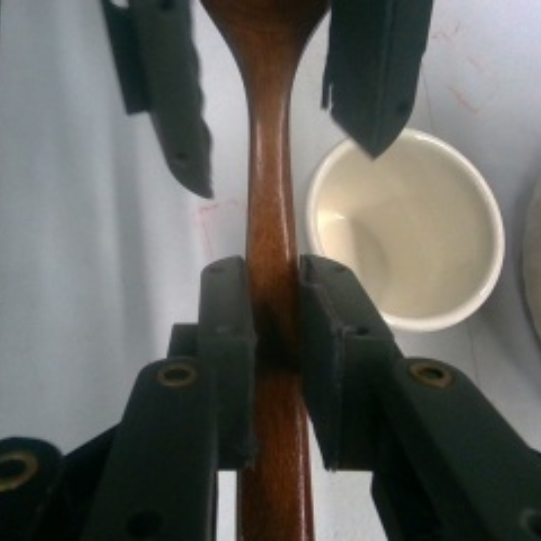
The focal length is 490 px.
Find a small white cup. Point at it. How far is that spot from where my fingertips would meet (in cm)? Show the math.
Where the fingertips would meet: pixel (267, 298), depth ≈ 11.2 cm
Small white cup: pixel (404, 219), depth ≈ 18.6 cm
Ahead = object depth - fingertip depth = 18.6 - 11.2 = 7.4 cm
Right of the fingertips ≈ 5.8 cm
Down from the fingertips ≈ -2.5 cm
Distance = √(ahead² + right² + down²) = √(7.4² + 5.8² + (-2.5)²) = 9.7 cm
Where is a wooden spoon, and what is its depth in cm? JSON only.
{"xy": [267, 28], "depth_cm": 9.0}
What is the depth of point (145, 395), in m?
0.066
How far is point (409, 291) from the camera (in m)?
0.174
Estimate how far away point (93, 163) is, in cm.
20.7
